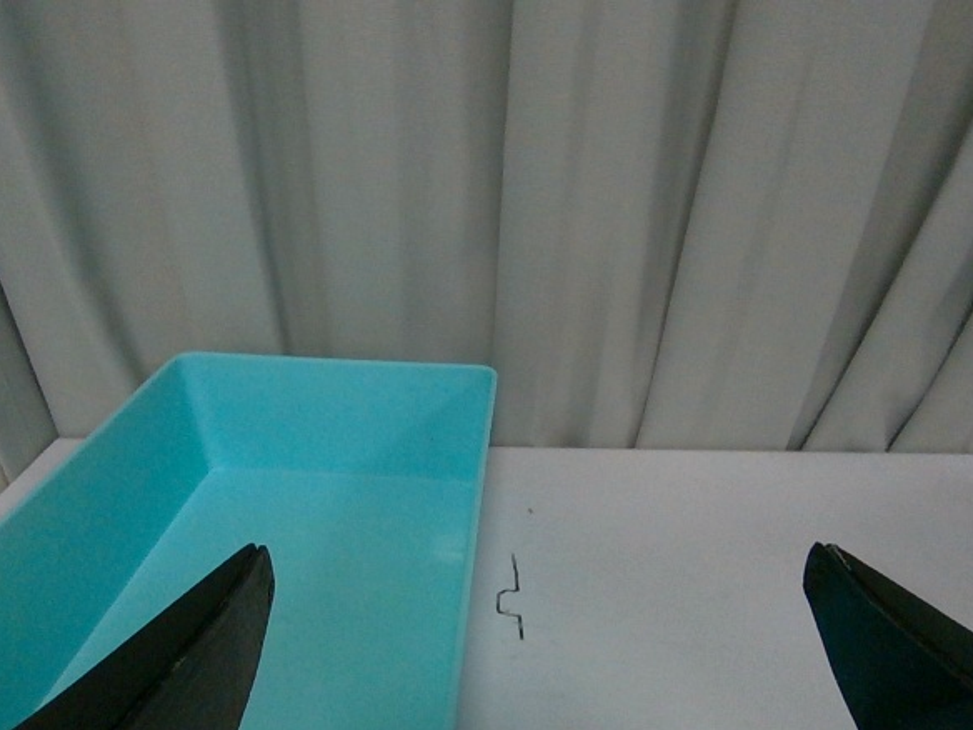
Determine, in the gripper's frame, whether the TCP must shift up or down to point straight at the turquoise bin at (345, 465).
Down.
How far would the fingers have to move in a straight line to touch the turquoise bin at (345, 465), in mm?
440 mm.
